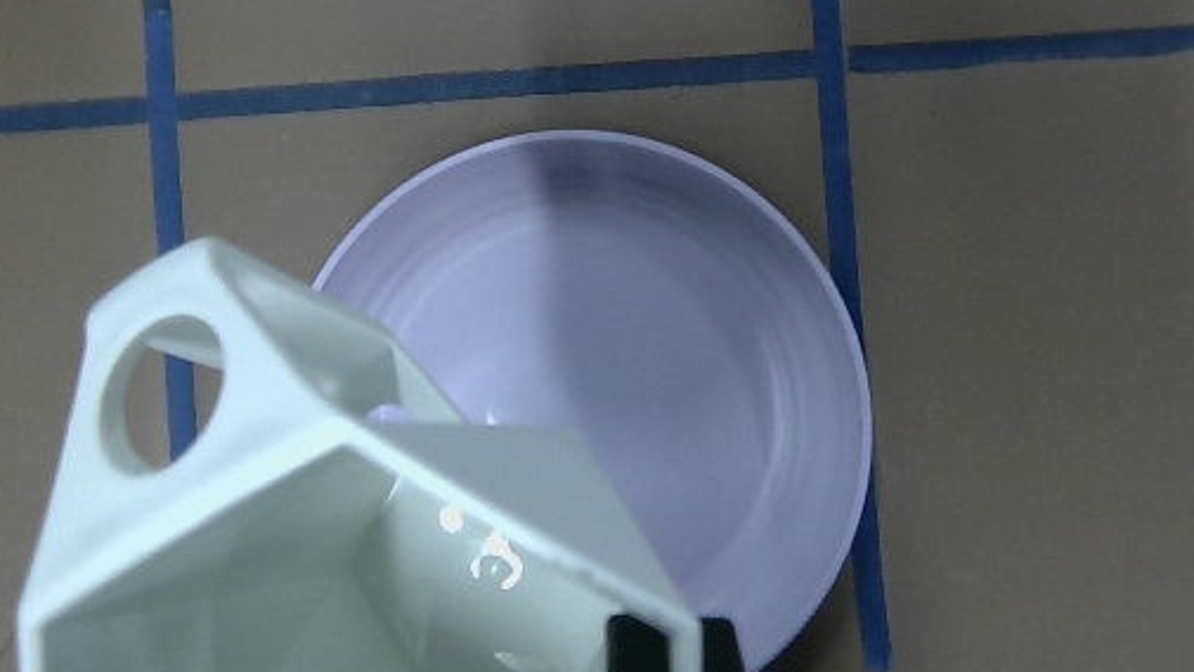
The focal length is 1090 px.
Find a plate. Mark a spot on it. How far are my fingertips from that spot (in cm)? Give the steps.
Where the fingertips would meet: at (679, 669), depth ≈ 16.0 cm
Plate: at (592, 282), depth ≈ 38.3 cm
Ahead = object depth - fingertip depth = 38.3 - 16.0 = 22.3 cm
Right of the fingertips ≈ -1.4 cm
Down from the fingertips ≈ -5.4 cm
Distance = √(ahead² + right² + down²) = √(22.3² + (-1.4)² + (-5.4)²) = 23.0 cm
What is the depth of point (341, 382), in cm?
20.9
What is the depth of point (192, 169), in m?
0.387
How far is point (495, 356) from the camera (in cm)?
38.3
